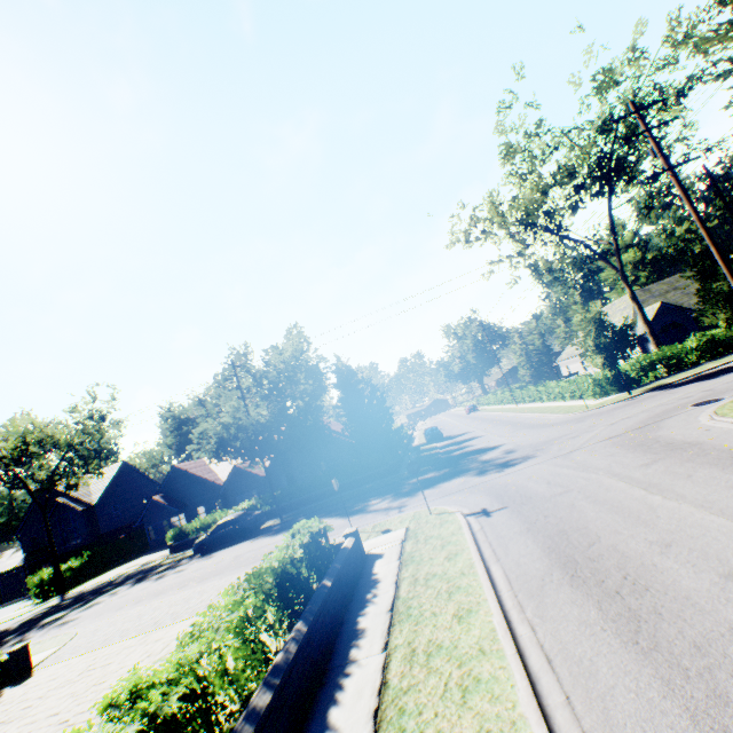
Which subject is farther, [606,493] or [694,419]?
[694,419]

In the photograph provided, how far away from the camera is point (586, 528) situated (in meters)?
8.27

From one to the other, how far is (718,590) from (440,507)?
30.6 ft

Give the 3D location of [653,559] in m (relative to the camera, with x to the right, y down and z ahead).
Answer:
(4.94, 3.32, 6.31)

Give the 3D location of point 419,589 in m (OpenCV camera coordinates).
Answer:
(1.19, 4.96, 8.16)

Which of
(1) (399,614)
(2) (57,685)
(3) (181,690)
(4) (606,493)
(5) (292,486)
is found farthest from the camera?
(5) (292,486)

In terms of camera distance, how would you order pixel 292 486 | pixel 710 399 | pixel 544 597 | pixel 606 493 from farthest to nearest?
pixel 292 486, pixel 710 399, pixel 606 493, pixel 544 597

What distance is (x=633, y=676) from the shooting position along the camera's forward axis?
14.2 ft

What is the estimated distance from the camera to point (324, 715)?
5426 millimetres

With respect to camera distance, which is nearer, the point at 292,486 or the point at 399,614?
the point at 399,614

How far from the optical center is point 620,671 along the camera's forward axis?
4.45 meters

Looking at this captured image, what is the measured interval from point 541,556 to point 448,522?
169 inches

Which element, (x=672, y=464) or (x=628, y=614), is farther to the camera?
(x=672, y=464)

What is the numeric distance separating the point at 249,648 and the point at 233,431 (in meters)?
24.7

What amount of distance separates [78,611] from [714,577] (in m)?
28.8

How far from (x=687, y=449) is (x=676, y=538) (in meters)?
5.59

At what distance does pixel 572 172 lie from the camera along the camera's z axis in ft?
84.2

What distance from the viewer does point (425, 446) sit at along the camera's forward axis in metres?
39.3

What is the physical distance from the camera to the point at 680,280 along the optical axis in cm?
3897

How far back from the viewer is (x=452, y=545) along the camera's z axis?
9.88 m

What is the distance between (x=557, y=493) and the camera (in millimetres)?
11156

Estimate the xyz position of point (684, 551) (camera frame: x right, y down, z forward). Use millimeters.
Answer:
(5386, 3135, 6211)

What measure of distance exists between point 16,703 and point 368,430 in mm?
22209
